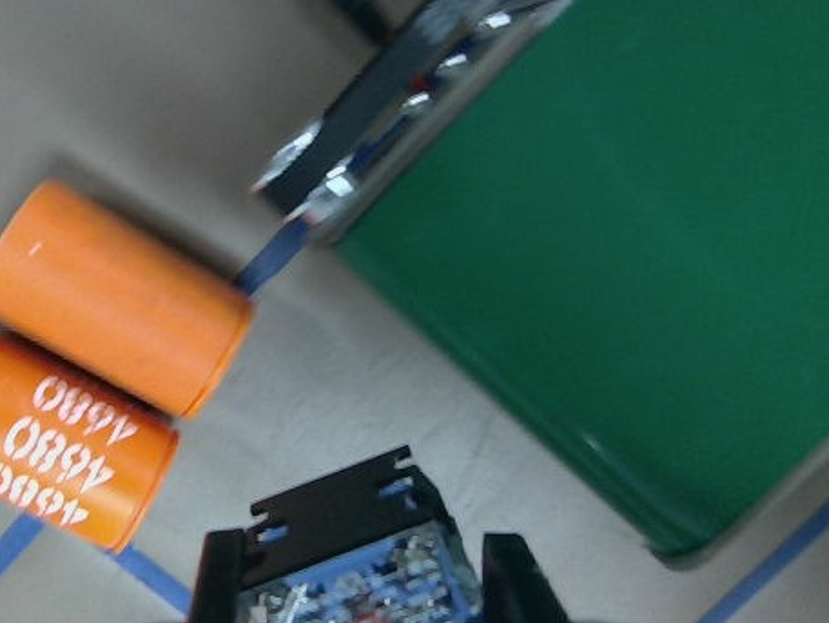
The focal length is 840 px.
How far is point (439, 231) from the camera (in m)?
0.230
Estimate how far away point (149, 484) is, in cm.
28.3
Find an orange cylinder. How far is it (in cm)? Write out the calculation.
Position in the image: (28, 429)
Edges: (10, 502), (75, 370)
Size in pixels = √((75 - 10)² + (502 - 370)²) = 147 px
Real size ≈ 4.7 cm
Depth = focal length × real size / size in pixels = 840 × 4.7 / 147 = 26.9 cm
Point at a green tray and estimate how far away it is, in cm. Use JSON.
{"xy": [632, 240], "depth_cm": 23.3}
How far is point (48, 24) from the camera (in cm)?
28.5
